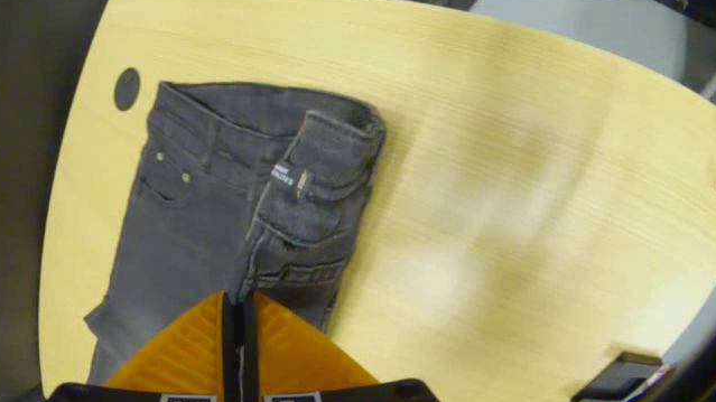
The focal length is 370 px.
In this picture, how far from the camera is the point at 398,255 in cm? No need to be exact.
24 cm.
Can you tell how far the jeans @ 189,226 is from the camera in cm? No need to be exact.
29 cm.
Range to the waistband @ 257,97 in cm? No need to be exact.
25 cm.
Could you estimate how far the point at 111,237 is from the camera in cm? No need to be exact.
37 cm.
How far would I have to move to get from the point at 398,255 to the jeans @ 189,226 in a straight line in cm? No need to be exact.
18 cm.
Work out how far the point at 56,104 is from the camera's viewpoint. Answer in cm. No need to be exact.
37 cm.
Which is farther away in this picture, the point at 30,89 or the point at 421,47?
The point at 30,89.
